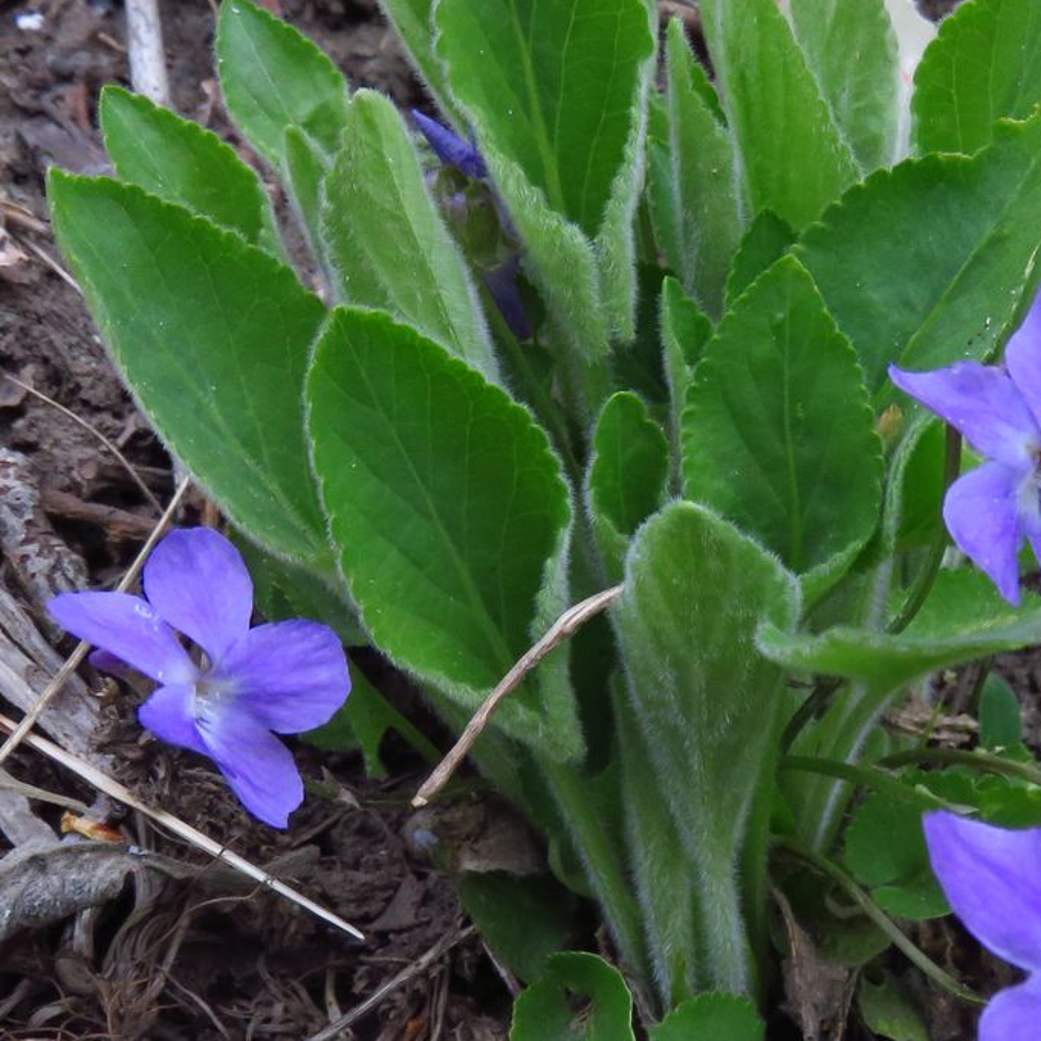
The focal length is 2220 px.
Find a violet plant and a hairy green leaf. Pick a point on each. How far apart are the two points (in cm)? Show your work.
Violet plant: pixel (667, 477), depth ≈ 12.5 cm
Hairy green leaf: pixel (204, 347), depth ≈ 12.4 cm
Offset in the image plane ≈ 2.7 cm
Depth offset = 12.5 - 12.4 = 0.1 cm
Distance = √(offset in the image plane² + depth offset²) = √(2.7² + 0.1²) = 2.7 cm
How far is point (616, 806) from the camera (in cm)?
13.6
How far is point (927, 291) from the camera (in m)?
0.122
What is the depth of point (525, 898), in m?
0.138
